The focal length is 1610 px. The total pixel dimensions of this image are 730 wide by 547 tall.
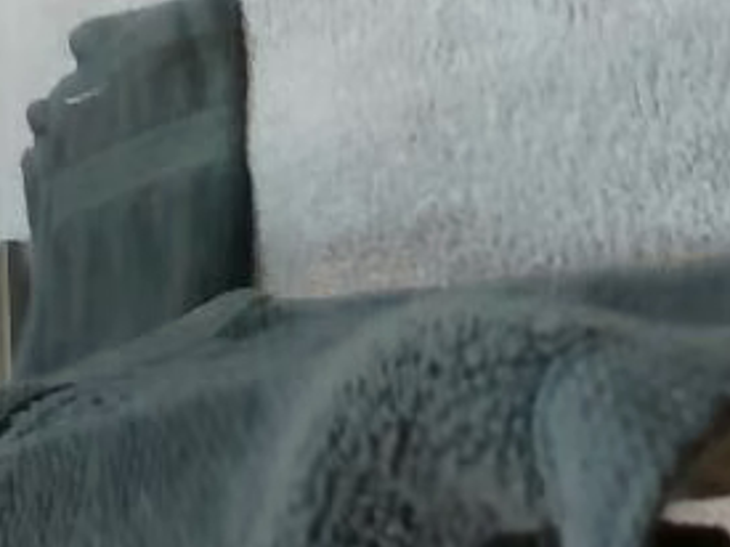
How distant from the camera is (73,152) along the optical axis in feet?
2.289

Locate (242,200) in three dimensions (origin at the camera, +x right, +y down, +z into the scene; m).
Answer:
(-0.047, -0.028, 0.628)

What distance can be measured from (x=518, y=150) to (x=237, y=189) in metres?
0.142

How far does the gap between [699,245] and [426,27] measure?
15.1 centimetres

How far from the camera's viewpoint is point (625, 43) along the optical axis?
488 mm

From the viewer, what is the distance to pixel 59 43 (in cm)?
75.2

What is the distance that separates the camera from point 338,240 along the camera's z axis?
0.599 metres

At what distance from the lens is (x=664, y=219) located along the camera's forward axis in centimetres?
47.5

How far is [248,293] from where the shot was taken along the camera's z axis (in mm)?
614

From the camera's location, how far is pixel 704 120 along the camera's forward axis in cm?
46.3

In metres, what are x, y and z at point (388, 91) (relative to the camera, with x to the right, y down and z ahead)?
(0.008, -0.065, 0.577)

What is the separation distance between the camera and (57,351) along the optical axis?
0.701 m

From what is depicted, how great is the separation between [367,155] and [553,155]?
0.095 metres

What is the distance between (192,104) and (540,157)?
17.5 centimetres

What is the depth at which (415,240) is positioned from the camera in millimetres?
566

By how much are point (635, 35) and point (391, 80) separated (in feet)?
0.384

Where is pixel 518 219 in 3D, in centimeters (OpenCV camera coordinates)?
(5.0, -1.8, 52.5)
